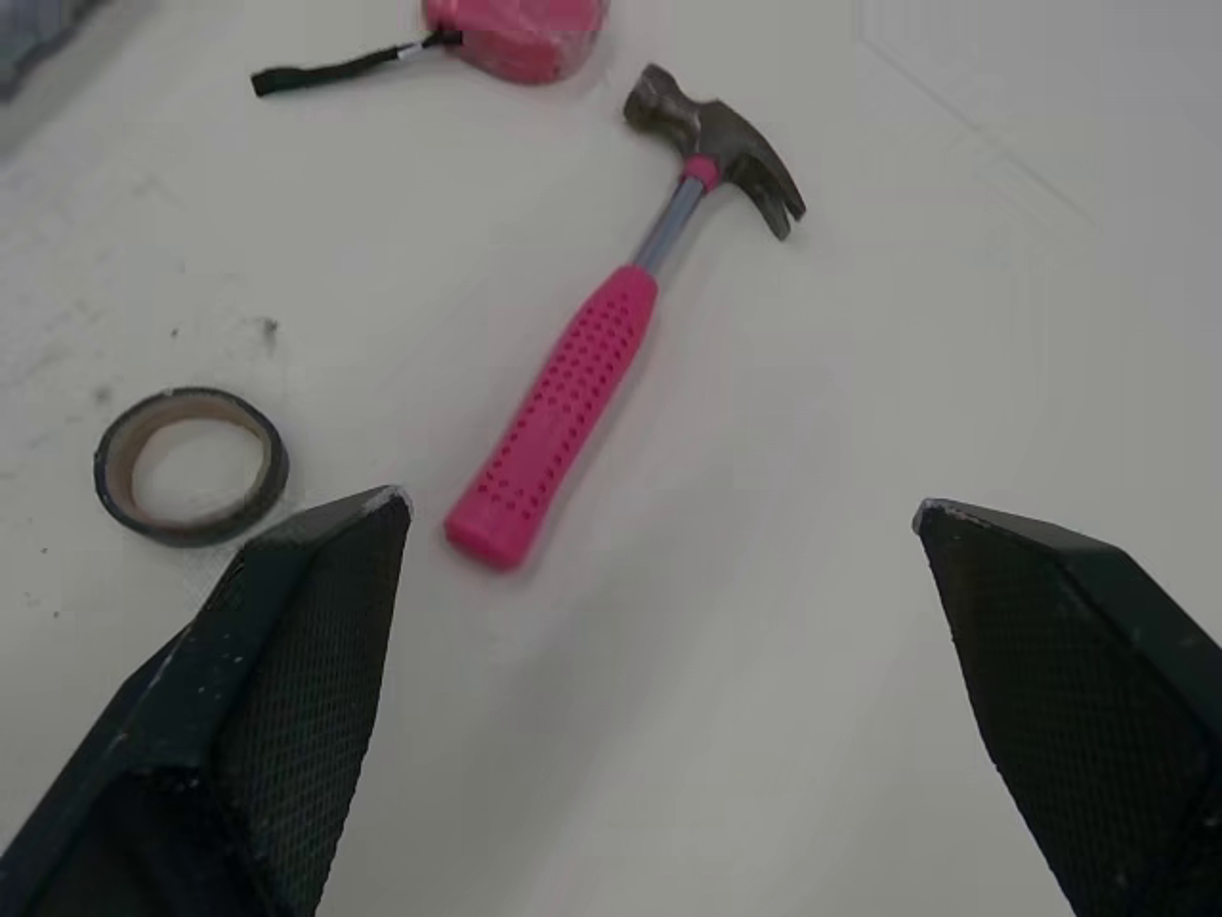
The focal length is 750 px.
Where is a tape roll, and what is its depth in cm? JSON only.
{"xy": [176, 405], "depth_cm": 19.2}
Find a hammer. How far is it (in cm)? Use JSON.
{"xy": [493, 524], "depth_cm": 19.4}
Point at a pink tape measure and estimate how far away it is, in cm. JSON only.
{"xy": [531, 42], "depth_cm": 24.8}
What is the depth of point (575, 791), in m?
0.187
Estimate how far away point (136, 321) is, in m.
0.201
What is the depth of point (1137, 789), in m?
0.062
